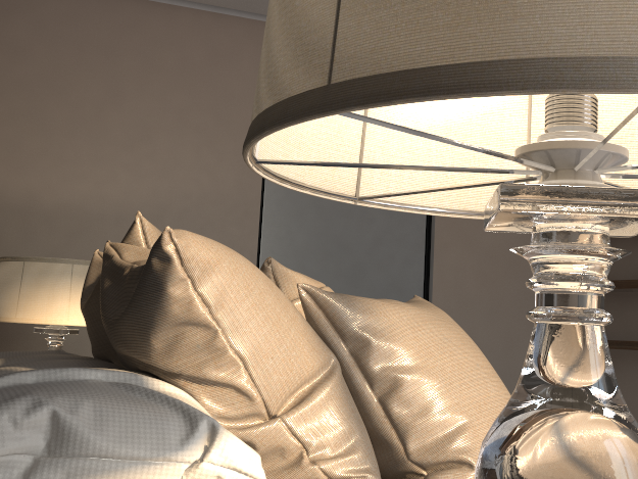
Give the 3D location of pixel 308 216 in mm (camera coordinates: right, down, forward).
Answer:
(-52, -125, 4748)

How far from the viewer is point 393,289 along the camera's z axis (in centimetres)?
488

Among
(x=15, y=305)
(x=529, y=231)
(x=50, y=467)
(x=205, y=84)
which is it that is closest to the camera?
(x=529, y=231)

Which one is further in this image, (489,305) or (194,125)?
(489,305)

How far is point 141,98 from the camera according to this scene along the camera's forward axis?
4444mm

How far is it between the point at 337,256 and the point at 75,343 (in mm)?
1396

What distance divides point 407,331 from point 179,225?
117 inches

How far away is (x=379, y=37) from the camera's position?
18.3 inches

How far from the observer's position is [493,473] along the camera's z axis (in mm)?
585

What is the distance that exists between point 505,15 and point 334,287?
4.35 m

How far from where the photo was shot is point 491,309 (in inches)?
197

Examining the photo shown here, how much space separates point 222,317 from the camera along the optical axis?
1.41 meters

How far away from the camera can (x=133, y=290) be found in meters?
1.59

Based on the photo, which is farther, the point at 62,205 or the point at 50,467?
the point at 62,205

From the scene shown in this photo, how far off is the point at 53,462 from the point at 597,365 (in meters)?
0.79

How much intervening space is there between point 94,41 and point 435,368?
3.31m

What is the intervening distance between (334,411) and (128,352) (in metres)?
0.35

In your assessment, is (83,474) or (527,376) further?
(83,474)

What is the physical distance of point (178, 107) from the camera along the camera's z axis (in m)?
4.50

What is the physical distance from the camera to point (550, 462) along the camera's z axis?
1.84 ft

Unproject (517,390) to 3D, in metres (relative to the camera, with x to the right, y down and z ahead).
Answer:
(0.14, 0.10, 0.61)

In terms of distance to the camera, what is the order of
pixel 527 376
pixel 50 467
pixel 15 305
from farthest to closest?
1. pixel 15 305
2. pixel 50 467
3. pixel 527 376

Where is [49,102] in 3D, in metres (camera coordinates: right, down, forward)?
(-1.28, -0.65, 4.30)
